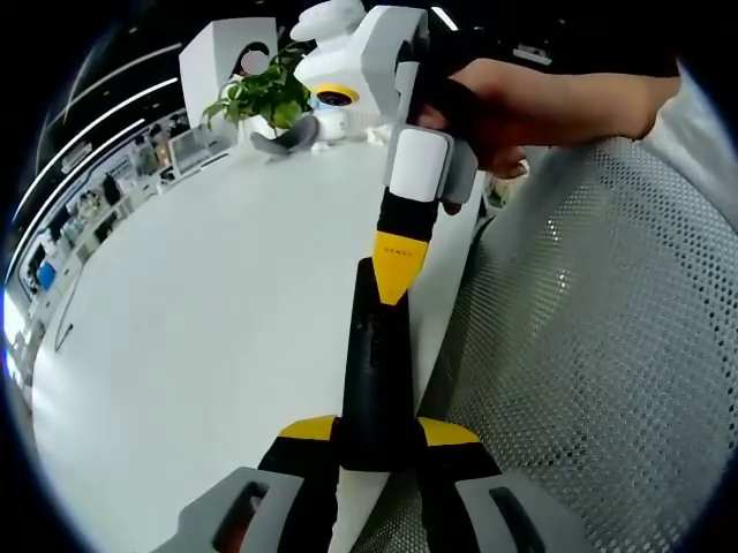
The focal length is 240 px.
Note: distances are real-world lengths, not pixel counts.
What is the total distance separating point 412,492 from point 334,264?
182mm

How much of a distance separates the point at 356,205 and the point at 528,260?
20.7 cm

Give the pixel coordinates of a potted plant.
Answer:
[271,93]

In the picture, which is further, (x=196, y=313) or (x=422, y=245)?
(x=196, y=313)

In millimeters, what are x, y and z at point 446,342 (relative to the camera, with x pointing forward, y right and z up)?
(168, 46, -34)

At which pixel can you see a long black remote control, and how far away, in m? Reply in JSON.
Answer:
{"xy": [378, 357], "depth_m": 0.128}

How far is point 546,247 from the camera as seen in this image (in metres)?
0.132

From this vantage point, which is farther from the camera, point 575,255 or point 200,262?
point 200,262

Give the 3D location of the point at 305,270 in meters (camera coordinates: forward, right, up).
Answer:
(0.208, -0.068, 0.023)

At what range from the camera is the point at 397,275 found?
0.126 metres

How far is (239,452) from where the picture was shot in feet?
0.352

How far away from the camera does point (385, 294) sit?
13.6cm

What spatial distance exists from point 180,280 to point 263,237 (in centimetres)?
11.7

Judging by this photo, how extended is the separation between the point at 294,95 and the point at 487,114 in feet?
1.966

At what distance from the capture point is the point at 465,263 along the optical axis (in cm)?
20.5

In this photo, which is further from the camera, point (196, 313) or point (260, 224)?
point (260, 224)

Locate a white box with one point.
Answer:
(224, 52)

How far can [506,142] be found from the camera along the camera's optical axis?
4.01 inches

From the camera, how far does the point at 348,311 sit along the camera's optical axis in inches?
6.94

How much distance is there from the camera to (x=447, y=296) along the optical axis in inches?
7.12

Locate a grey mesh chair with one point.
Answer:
(601, 369)
